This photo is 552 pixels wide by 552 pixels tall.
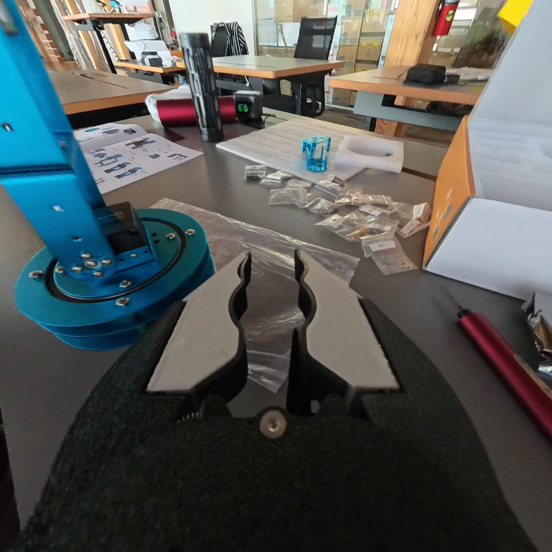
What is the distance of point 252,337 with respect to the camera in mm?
202

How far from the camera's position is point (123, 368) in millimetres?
68

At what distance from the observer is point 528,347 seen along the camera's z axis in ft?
0.62

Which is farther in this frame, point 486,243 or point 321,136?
point 321,136

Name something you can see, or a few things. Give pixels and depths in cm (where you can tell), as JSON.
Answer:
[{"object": "clear plastic bag", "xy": [268, 236]}, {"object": "red screwdriver", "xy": [501, 358], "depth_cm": 16.9}, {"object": "black cylinder", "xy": [203, 89], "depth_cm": 48.5}]

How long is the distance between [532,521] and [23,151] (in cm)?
30.0

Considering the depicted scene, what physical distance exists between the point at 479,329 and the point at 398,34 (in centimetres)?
273.1

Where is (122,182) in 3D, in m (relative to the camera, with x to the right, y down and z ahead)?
(-0.272, -0.165, 0.409)

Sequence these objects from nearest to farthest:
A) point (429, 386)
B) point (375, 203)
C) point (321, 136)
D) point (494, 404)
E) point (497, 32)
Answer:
1. point (429, 386)
2. point (494, 404)
3. point (375, 203)
4. point (321, 136)
5. point (497, 32)

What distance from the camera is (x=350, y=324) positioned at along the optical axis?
0.08m

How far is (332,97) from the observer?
12.922ft

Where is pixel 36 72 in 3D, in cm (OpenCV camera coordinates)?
(-10.8, -9.2, 10.5)

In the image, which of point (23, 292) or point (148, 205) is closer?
point (23, 292)

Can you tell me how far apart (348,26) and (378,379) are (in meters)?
4.97

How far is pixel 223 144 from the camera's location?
1.725 ft

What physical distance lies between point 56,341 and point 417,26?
9.233ft

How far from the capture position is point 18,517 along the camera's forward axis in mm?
129

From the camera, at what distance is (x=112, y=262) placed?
0.14 metres
